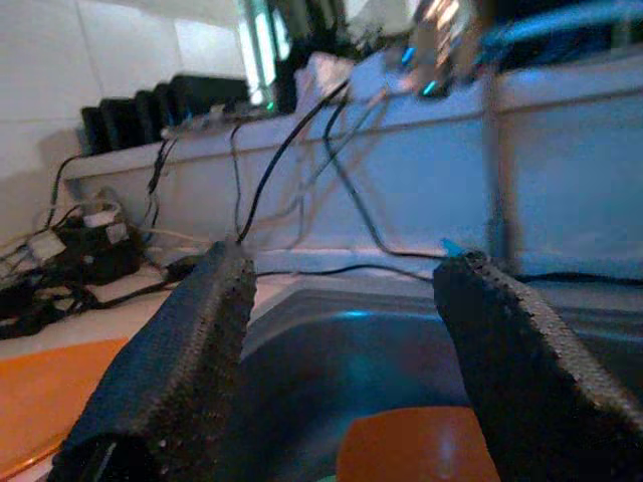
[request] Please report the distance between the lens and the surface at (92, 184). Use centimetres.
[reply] About 87.4 centimeters
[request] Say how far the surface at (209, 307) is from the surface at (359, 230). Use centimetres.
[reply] About 50.7 centimeters
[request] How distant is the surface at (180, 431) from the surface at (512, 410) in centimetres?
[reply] About 5.5 centimeters
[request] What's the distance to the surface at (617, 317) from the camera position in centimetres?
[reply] About 38.0 centimeters
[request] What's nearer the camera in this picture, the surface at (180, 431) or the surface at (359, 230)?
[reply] The surface at (180, 431)
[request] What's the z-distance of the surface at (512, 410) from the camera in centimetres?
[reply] About 7.0 centimeters
